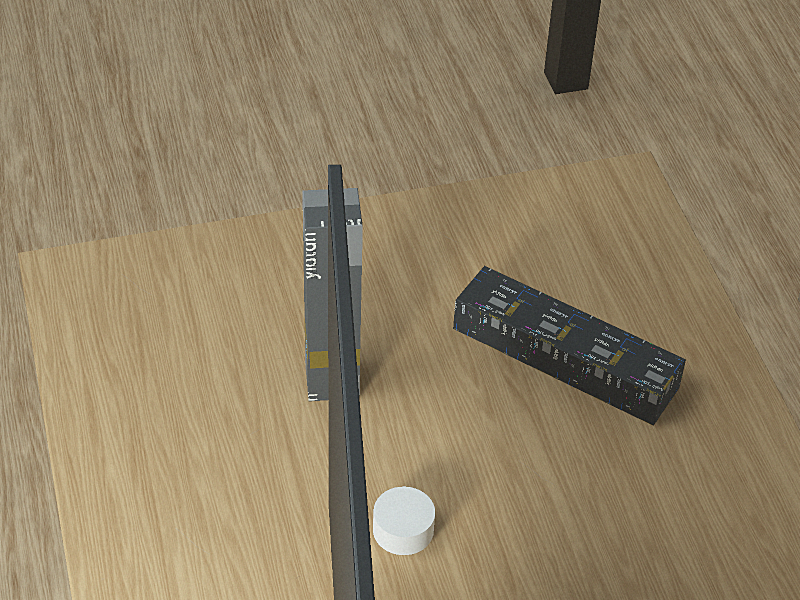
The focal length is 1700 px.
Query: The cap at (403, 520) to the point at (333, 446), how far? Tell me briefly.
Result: The Euclidean distance from the cap at (403, 520) to the point at (333, 446) measures 0.26 m.
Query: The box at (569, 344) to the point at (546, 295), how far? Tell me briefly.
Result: The Euclidean distance from the box at (569, 344) to the point at (546, 295) measures 0.06 m.
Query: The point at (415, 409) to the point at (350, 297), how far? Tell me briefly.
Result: The Euclidean distance from the point at (415, 409) to the point at (350, 297) measures 0.51 m.
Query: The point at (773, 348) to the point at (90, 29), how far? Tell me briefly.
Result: The Euclidean distance from the point at (773, 348) to the point at (90, 29) measures 1.37 m.
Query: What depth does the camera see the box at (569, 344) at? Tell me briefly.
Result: The box at (569, 344) is at a depth of 1.44 m.
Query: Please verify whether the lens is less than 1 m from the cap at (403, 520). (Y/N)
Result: N.
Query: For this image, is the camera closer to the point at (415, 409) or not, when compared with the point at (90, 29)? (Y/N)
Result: Y.
